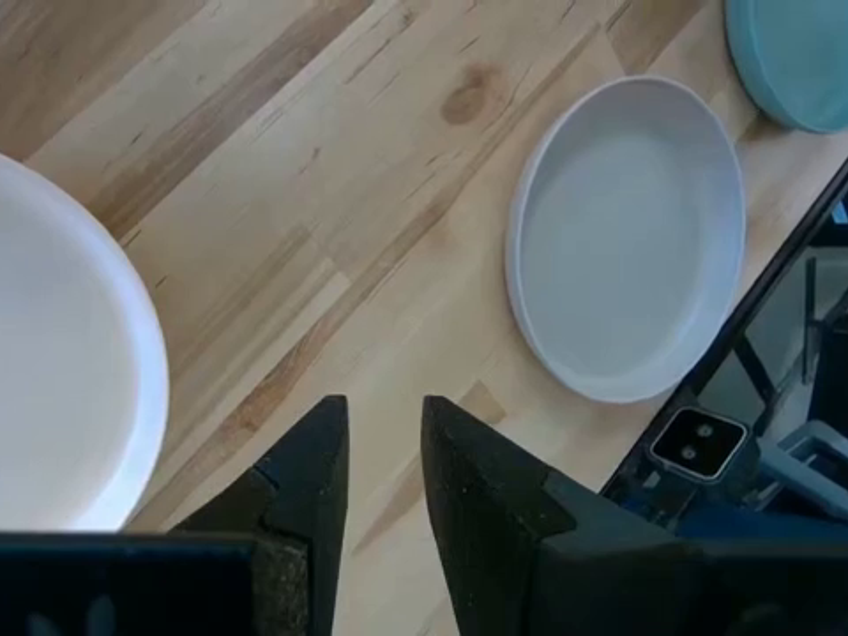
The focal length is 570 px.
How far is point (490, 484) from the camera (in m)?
0.07
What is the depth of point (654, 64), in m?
0.34
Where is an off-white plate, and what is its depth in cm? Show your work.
Location: (624, 255)
Edge pixels: (598, 400), (654, 78)
Size in pixels = √((654 - 598)² + (400 - 78)²) = 327 px
Real size ≈ 18.7 cm
Depth = focal length × real size / size in pixels = 570 × 18.7 / 327 = 32.6 cm
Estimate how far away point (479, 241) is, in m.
0.31
